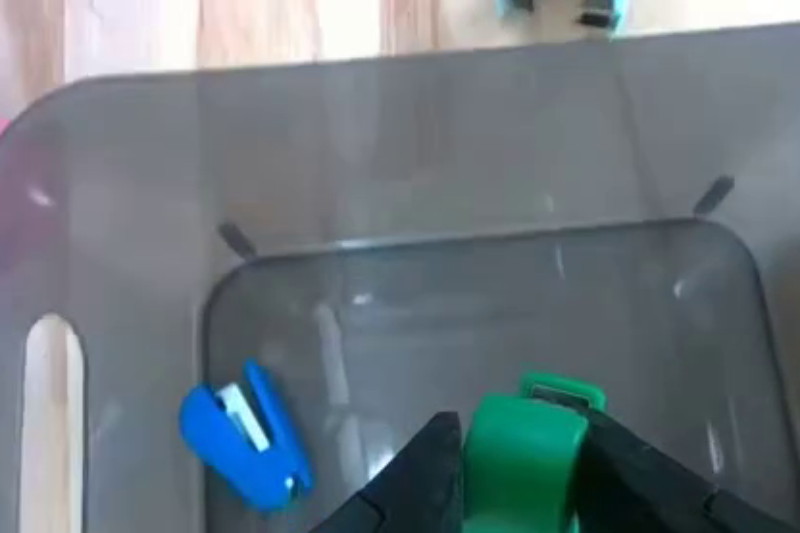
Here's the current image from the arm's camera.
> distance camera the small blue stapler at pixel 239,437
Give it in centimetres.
Roughly 16.4 cm from the viewpoint.
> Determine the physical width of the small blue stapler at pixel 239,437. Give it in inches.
Maybe 0.9 in.
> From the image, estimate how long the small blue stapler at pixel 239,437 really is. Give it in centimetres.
around 3.5 cm
